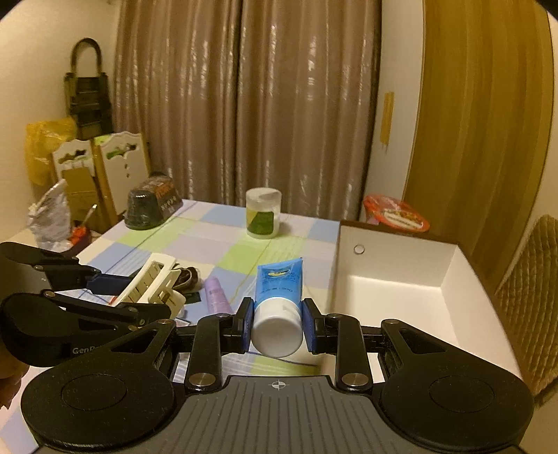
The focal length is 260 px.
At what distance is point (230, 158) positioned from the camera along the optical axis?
1.557 m

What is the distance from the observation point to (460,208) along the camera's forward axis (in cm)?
63.2

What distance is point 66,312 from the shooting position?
10.8cm

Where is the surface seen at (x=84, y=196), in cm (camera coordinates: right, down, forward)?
(-97.3, -22.8, 103.1)

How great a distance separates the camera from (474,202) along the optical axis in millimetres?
611

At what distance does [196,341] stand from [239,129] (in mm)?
1575

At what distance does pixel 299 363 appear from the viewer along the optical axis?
329 millimetres

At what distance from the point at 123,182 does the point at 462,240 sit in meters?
1.477

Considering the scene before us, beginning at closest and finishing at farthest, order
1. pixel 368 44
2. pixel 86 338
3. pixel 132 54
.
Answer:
pixel 86 338 < pixel 368 44 < pixel 132 54

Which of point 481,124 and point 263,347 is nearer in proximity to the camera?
point 263,347

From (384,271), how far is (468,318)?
0.193 m

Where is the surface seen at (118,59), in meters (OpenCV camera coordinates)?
(-1.217, -1.388, 1.339)

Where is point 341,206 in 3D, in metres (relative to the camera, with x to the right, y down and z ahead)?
(0.394, -0.216, 1.574)

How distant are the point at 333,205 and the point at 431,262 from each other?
46.50 inches

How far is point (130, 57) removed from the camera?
133.6 cm

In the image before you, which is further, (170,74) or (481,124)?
(170,74)

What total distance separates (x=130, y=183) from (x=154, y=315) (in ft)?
4.153

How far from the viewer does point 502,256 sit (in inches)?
26.02

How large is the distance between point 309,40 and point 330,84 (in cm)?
29.9

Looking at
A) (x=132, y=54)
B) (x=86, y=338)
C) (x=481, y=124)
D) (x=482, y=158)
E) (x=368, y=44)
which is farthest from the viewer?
(x=132, y=54)

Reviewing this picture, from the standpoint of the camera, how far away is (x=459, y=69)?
1.465 feet

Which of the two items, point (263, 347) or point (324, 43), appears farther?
point (324, 43)

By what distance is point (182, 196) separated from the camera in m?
1.757
